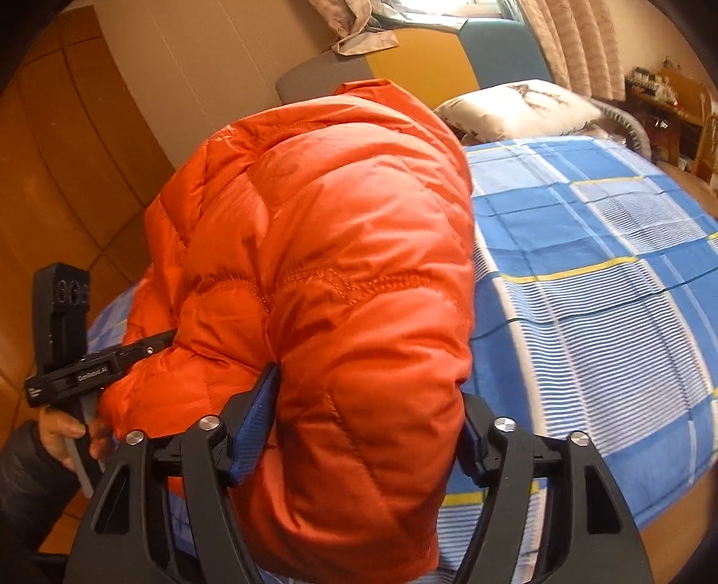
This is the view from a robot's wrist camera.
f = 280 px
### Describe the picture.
A gripper holds a puffy, quilted orange-red item over a bed with plaid bedding, while a hand grips another black device at the left.

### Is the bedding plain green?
No, the bedding is blue and white plaid with yellow lines.

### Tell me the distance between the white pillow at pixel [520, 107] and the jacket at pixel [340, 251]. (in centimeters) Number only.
78.1

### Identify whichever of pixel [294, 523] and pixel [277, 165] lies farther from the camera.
pixel [277, 165]

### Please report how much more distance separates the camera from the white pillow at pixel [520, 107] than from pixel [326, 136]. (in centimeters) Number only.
37.2

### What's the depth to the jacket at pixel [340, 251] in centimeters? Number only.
9.8

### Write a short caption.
A gripper handles a puffy orange-red garment on a bed.

